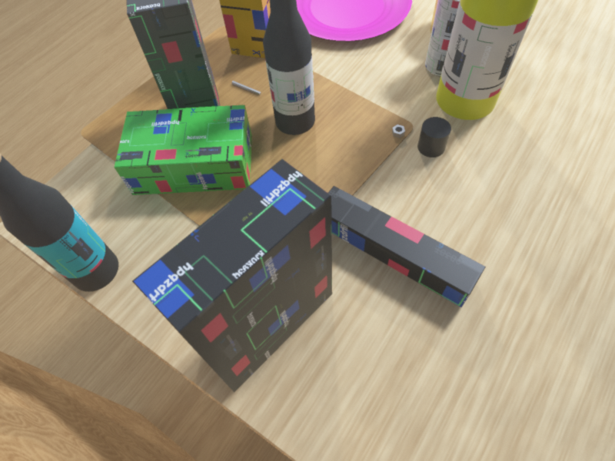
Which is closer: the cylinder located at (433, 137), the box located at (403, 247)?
the box
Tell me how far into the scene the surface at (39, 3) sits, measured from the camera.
approximately 230.8 centimeters
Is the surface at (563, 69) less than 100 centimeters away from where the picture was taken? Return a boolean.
true
